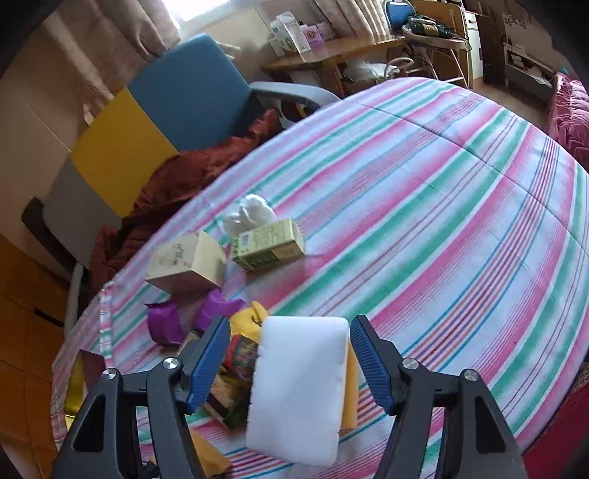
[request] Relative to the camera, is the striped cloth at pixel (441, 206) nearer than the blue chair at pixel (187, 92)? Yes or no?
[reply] Yes
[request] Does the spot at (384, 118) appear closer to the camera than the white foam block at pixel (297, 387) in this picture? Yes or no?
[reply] No
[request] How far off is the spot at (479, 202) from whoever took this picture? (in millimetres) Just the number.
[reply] 170
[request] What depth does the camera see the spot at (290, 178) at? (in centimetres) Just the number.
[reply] 29.7
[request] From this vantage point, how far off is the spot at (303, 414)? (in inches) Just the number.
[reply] 4.2
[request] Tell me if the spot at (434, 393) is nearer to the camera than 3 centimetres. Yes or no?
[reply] No
